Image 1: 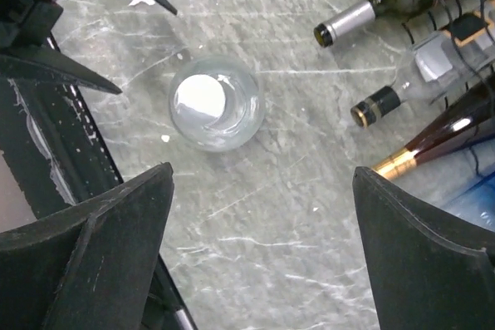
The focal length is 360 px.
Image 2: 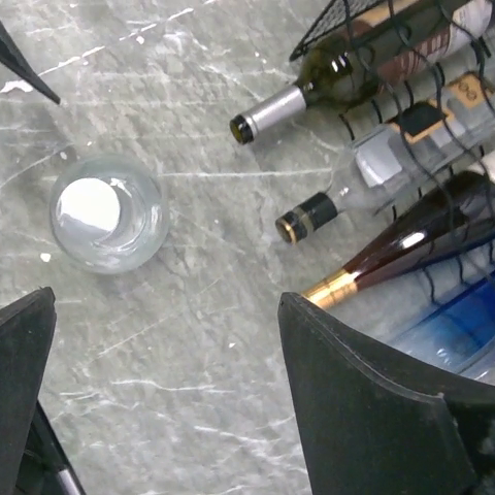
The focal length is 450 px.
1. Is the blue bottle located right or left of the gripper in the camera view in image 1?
right
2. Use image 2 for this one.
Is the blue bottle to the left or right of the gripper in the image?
right
